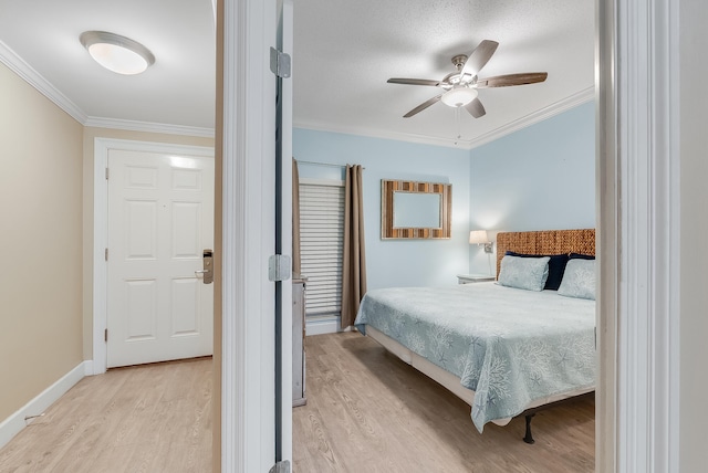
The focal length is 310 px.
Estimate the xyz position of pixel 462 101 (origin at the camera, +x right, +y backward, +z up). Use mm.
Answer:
(879, -2520, 1093)

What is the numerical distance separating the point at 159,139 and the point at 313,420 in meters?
2.82

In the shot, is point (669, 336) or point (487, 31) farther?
point (487, 31)

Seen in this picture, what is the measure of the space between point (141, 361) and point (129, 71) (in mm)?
2516

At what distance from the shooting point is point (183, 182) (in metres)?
3.06

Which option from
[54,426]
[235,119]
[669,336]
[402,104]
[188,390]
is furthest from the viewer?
[402,104]

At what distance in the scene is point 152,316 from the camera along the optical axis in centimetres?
297

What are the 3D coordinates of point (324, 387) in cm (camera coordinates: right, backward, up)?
(-24, -252, -122)

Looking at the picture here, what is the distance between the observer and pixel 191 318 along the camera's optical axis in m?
3.11

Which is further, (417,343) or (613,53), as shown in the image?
(417,343)

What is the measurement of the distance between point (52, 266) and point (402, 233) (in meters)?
3.54

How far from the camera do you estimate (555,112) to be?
3467 mm

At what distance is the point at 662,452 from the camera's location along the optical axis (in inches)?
16.6

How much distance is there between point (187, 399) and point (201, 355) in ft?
2.70

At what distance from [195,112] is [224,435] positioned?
2.59 m

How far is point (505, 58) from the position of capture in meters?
2.55

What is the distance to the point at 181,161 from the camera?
3051 mm

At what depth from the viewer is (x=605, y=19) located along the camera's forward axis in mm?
490

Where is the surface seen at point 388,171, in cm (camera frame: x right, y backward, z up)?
(48, -430, 89)

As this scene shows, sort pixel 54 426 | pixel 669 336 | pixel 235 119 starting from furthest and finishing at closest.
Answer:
pixel 54 426
pixel 235 119
pixel 669 336

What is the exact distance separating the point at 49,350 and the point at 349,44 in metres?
3.17

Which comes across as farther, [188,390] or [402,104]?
[402,104]

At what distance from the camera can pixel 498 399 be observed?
163 cm
